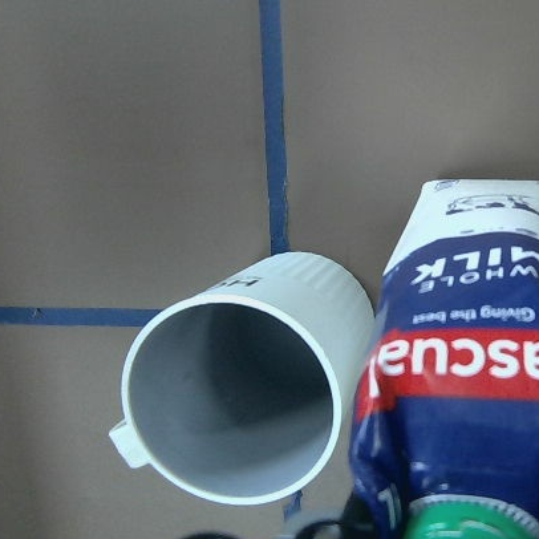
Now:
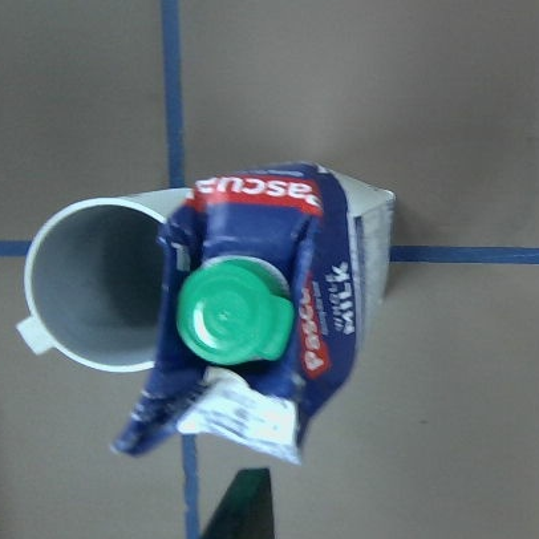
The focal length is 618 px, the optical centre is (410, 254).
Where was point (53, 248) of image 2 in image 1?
[154, 353]
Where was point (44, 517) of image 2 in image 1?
out of view
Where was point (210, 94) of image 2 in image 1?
[322, 143]
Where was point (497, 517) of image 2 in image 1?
out of view
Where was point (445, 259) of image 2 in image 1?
out of view
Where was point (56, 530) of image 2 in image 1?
out of view
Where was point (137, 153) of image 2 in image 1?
[237, 212]
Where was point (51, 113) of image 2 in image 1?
[138, 167]
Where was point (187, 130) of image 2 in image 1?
[295, 185]
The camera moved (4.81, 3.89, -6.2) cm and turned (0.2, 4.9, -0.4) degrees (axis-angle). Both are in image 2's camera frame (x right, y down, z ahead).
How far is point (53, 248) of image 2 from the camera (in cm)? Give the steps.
Match in image 1: (154, 353)
Lens distortion: small
With the camera's turn undone = (154, 353) rotated by (-0.2, -4.9, 0.4) degrees = (89, 357)
Shift in y = 357 - 248 = 109 px
Pixels from centre = 357 - 254 = 103 px
Depth = (focal length · move down - pixels from centre · move ahead) / shift = (618 · 3.89 - 103 · (-6.2)) / 109 = (2404.02 - (-638.6)) / 109 = 3042.62 / 109 = 27.9 cm
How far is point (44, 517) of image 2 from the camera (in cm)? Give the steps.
Match in image 1: out of view, so can't triangulate
Estimated depth ≈ 41.7 cm
